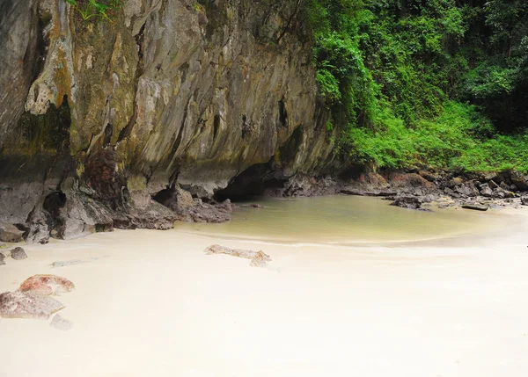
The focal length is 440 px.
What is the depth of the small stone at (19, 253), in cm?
507.4
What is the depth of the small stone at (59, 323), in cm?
321.9
